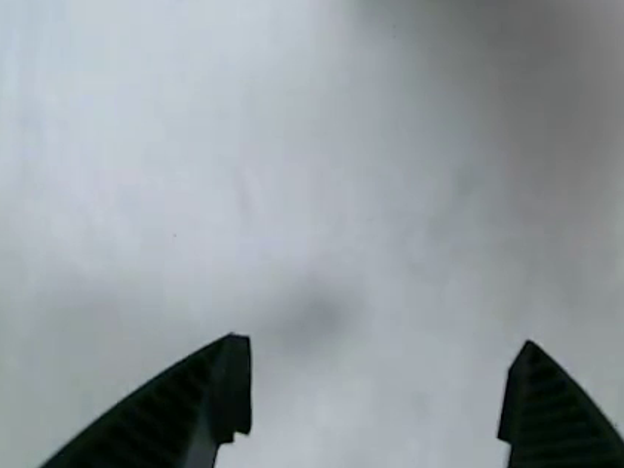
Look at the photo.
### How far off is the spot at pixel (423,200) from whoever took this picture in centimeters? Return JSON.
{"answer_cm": 17.8}

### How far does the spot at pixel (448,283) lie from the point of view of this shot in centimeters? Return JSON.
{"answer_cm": 17.3}

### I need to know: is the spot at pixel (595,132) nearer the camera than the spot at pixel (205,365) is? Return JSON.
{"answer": false}

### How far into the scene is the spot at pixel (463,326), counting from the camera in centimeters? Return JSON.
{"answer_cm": 17.0}

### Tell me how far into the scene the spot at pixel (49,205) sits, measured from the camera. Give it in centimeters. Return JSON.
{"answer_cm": 18.1}

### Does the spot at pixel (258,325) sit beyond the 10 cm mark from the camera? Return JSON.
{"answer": true}

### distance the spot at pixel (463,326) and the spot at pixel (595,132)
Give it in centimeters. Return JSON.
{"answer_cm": 6.3}

